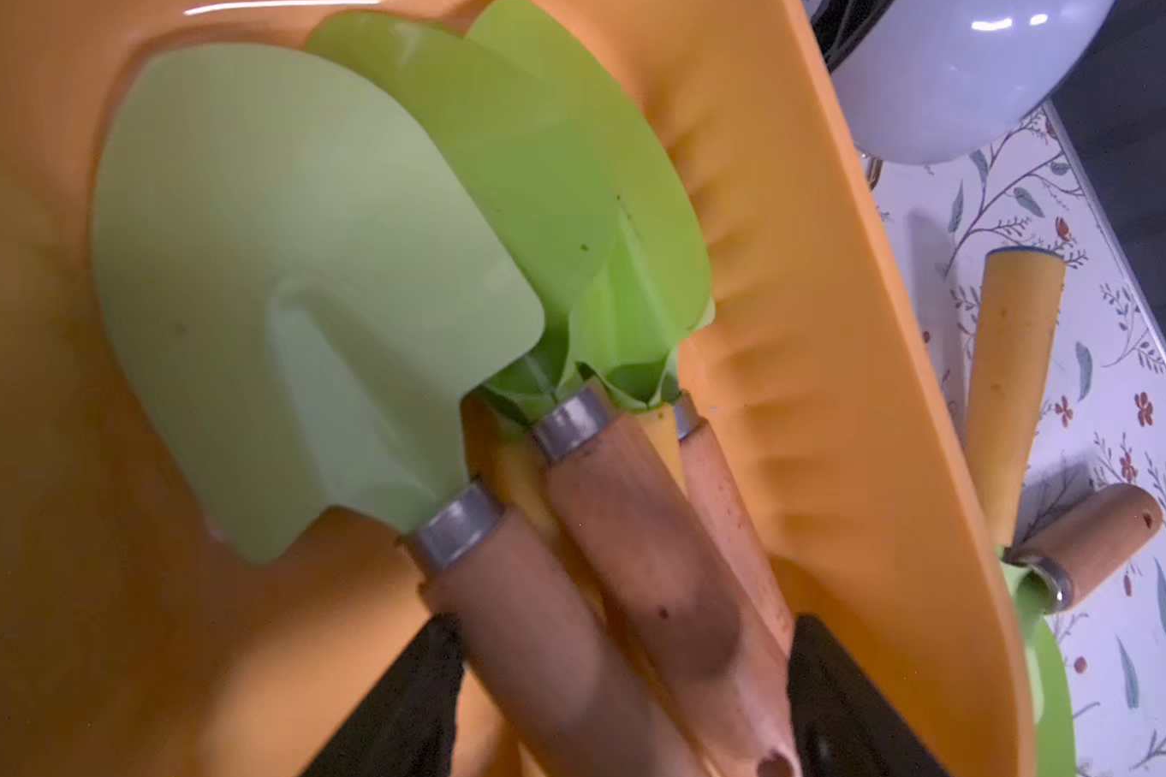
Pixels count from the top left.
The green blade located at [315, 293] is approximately 2.8 inches in width.
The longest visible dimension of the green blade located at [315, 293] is 4.0 inches.
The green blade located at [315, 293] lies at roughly 4.2 inches from the camera.
